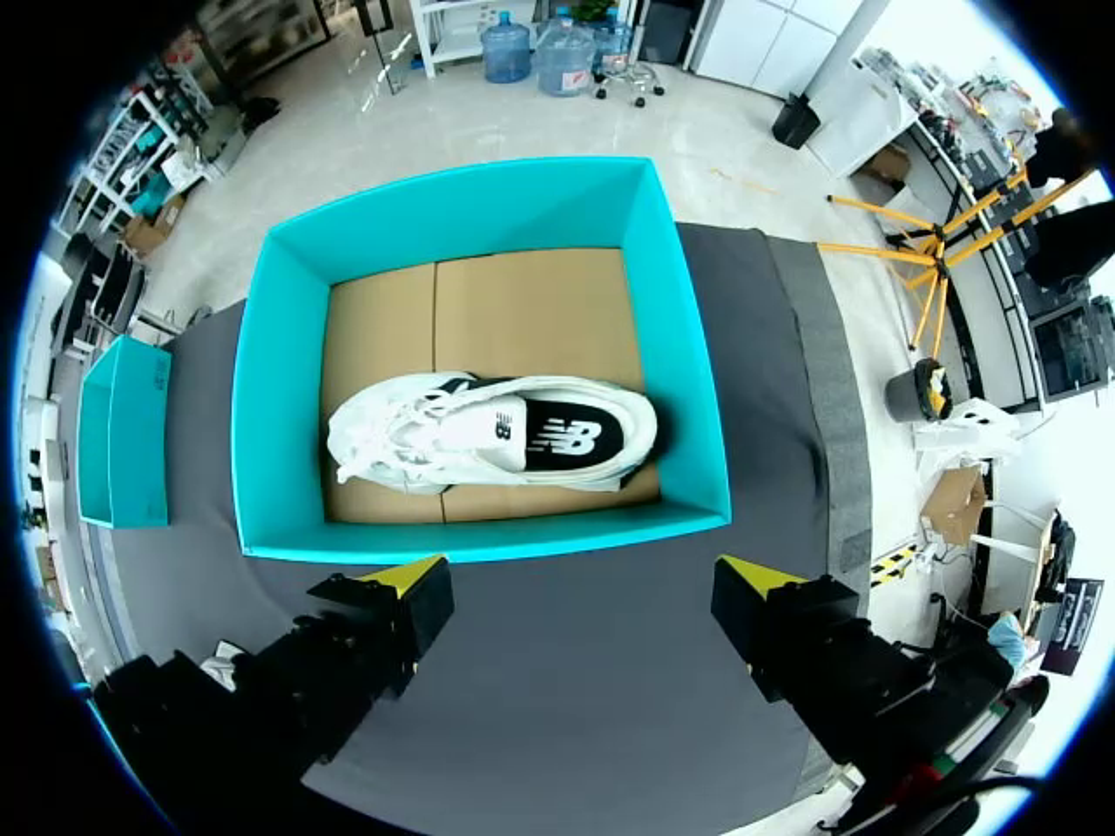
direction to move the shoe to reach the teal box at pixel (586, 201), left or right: right
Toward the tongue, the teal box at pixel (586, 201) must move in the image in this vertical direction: down.
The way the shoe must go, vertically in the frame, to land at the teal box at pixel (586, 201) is up.
